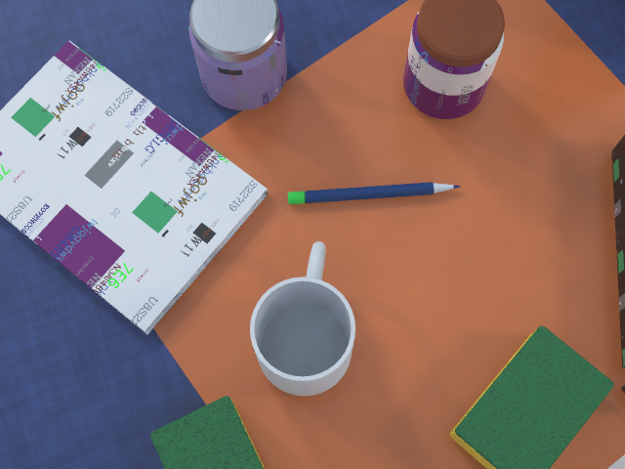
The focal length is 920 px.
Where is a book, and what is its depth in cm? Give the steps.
Location: (116, 186)
Edges: (9, 100), (208, 262)
Apparent size = sqrt((208 - 9)^2 + (262 - 100)^2) = 257 px
Actual size: about 22.1 cm
Depth = focal length * actual size / apparent size = 920 * 22.1 / 257 = 79.1 cm
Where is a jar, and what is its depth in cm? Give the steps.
Location: (452, 56)
Edges: (408, 48), (494, 64)
Apparent size = sqrt((494 - 408)^2 + (64 - 48)^2) = 87 px
Actual size: about 6.7 cm
Depth = focal length * actual size / apparent size = 920 * 6.7 / 87 = 70.9 cm
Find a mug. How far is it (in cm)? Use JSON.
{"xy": [304, 331], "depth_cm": 72.0}
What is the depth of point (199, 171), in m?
0.751
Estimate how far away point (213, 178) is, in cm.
75.0
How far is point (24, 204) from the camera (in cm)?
74.4
